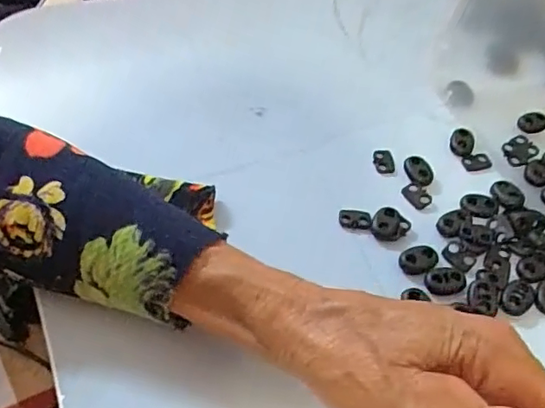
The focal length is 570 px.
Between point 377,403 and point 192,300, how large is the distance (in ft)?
0.29

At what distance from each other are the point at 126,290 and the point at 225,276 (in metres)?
0.05

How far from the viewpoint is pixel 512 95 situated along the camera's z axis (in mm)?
398

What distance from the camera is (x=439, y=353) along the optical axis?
0.20 m

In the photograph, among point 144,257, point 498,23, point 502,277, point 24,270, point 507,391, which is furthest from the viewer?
point 498,23

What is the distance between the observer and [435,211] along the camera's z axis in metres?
0.34

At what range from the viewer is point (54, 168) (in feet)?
0.88

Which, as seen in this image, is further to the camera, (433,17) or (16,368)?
(16,368)

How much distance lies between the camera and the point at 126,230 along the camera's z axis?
256mm

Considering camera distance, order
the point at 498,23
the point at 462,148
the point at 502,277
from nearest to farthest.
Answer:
the point at 502,277 → the point at 462,148 → the point at 498,23

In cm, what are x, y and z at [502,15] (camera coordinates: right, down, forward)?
(16.9, -13.9, 42.0)

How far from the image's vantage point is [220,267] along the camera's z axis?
0.788ft

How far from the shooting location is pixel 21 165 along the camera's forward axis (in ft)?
0.88

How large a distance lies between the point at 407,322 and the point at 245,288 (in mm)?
65

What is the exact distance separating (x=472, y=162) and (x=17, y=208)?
26.6 centimetres

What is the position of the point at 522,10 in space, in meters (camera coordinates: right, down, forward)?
(0.184, -0.143, 0.419)

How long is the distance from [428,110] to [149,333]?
24.0cm

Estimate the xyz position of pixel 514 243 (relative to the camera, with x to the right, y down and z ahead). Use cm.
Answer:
(13.5, 2.2, 31.8)

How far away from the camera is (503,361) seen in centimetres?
19.7

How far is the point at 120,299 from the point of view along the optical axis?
26.4 cm

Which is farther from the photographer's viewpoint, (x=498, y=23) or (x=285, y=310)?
(x=498, y=23)

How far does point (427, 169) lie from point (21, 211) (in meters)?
0.23

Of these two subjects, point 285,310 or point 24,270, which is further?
point 24,270
